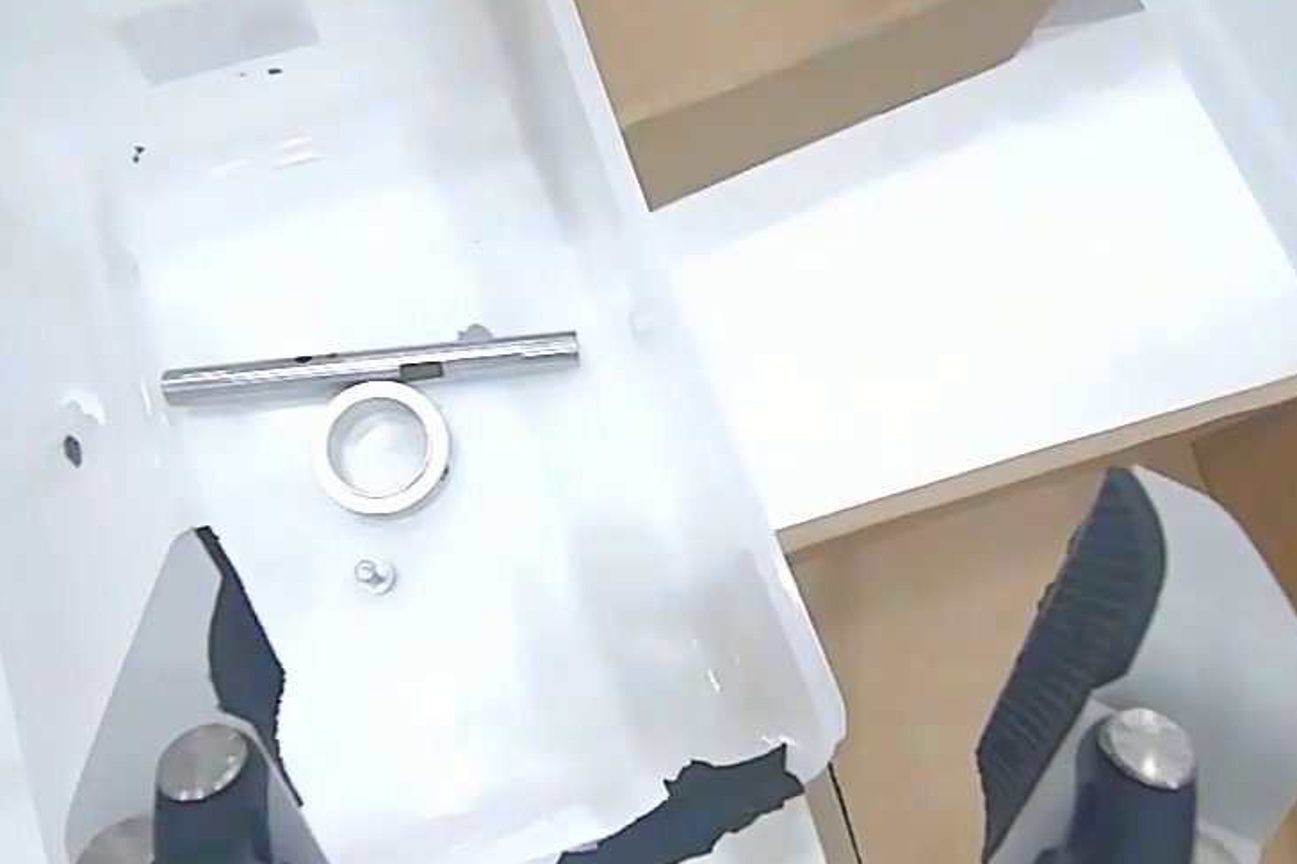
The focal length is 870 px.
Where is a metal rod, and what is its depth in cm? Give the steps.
Position in the image: (476, 351)
Edge pixels: (165, 392), (577, 342)
Size in the image = sqrt((577 - 165)^2 + (392 - 342)^2) = 415 px
True size: about 15.1 cm
Distance = focal length * true size / size in the image = 870 * 15.1 / 415 = 31.7 cm
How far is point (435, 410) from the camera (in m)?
0.320
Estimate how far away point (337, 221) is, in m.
0.341
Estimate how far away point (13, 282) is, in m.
0.268
